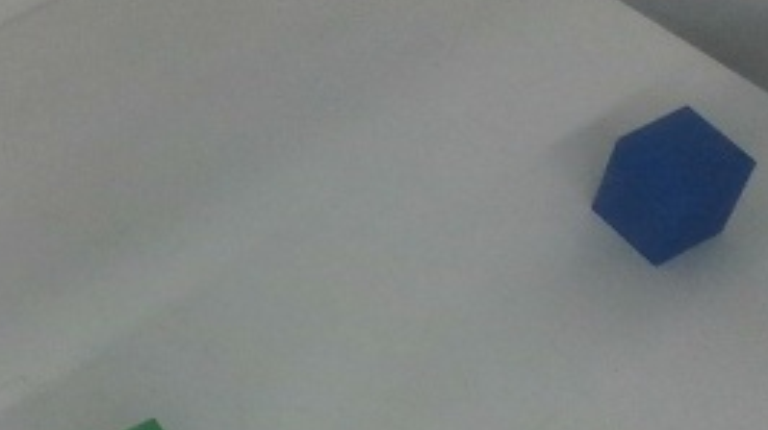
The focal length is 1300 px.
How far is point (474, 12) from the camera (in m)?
0.772
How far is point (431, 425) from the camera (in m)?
0.603
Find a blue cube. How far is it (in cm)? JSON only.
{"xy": [677, 168], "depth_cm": 63.8}
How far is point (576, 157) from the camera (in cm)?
70.4
